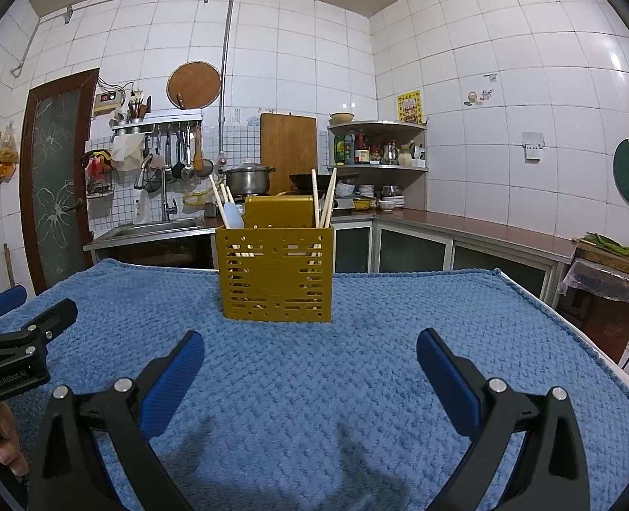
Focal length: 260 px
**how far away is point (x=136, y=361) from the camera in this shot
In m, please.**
It's about 0.229 metres away.

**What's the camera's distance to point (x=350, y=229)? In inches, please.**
It's roughly 56.0 inches from the lens.

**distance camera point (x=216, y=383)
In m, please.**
0.221 metres.

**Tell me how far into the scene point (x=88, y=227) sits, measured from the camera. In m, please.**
Maybe 1.173 metres.

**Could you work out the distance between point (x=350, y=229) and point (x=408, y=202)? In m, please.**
Roughly 0.772 metres in a straight line.

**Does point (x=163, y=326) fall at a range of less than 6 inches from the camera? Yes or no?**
no

